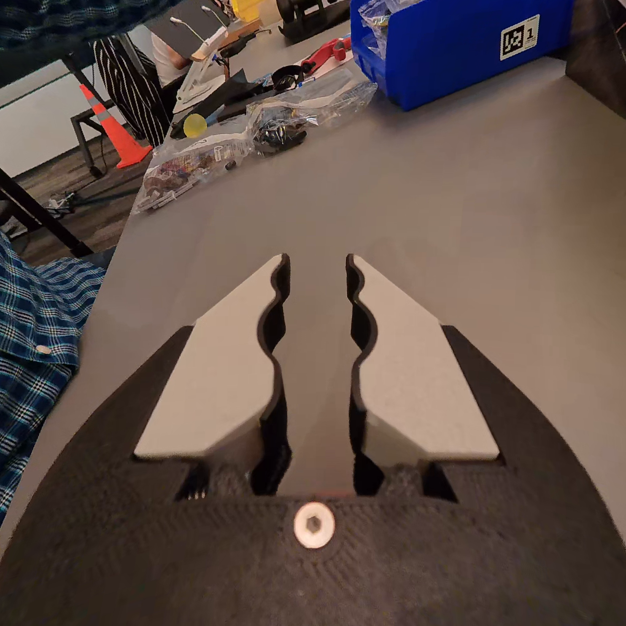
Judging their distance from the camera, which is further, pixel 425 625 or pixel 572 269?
pixel 572 269

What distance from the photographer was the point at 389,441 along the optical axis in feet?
0.229

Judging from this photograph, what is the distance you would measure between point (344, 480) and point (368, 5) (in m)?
0.595

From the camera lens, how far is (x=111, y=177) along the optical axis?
327.2 centimetres

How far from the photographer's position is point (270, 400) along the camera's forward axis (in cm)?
7.4

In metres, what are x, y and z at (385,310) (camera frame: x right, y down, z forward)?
(0.021, -0.001, 0.100)

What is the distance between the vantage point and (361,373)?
0.262 ft

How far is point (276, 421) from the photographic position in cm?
7.4

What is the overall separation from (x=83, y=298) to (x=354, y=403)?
43.6 cm

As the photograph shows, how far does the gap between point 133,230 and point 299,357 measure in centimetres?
35.9

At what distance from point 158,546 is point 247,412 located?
0.086 ft

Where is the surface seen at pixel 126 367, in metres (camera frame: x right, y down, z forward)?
(-0.154, 0.044, 0.287)

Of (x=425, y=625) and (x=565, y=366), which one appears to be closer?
(x=425, y=625)

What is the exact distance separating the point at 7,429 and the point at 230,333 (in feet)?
0.887

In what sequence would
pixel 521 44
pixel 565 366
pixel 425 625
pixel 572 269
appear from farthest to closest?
pixel 521 44
pixel 572 269
pixel 565 366
pixel 425 625

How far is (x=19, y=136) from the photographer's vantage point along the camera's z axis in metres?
3.982

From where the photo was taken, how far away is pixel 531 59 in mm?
373

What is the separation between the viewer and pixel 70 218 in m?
2.893

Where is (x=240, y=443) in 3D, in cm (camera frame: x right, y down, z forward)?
(-1.4, 2.5, 6.8)

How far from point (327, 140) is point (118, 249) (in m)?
0.306

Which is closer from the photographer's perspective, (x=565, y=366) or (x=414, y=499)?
(x=414, y=499)

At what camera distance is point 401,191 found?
30.5 centimetres

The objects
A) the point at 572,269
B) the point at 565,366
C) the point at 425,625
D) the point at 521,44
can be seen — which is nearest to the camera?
the point at 425,625
